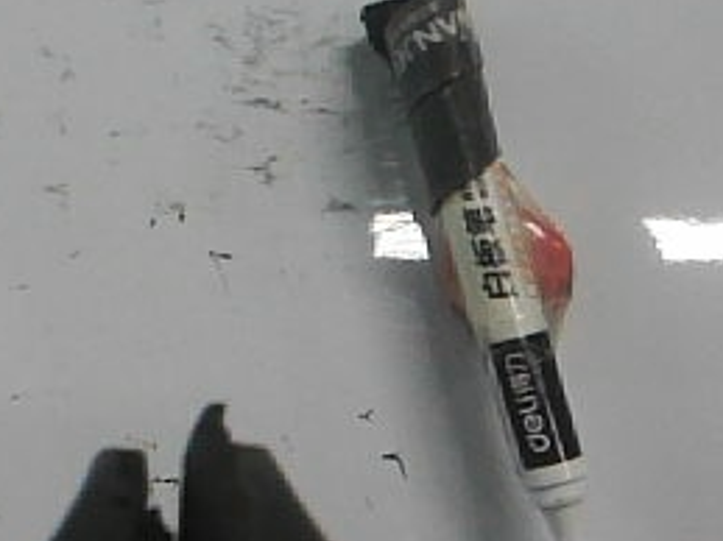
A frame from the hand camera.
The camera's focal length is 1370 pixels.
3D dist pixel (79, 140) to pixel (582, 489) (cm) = 13.9
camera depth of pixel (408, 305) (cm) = 32.5
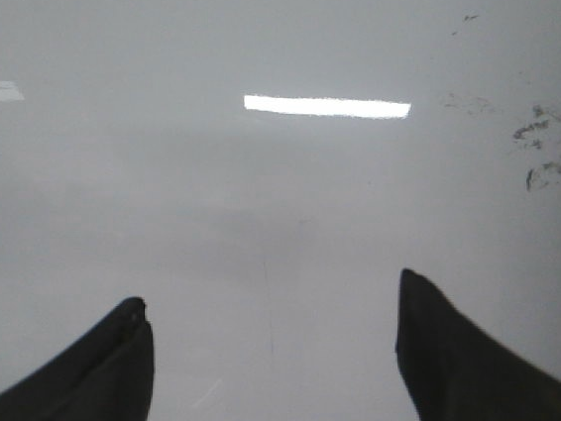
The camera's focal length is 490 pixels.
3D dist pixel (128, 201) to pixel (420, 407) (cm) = 29.0
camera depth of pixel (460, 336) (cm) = 9.1
